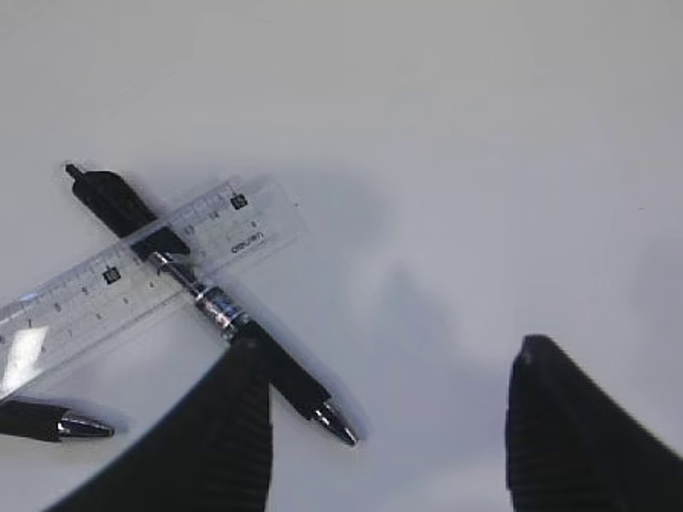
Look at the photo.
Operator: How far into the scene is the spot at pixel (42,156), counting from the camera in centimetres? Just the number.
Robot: 29.6
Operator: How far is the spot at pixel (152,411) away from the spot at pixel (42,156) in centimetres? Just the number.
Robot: 10.9
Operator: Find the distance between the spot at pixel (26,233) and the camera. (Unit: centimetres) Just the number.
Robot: 28.6
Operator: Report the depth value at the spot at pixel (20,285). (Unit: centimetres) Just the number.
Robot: 28.0
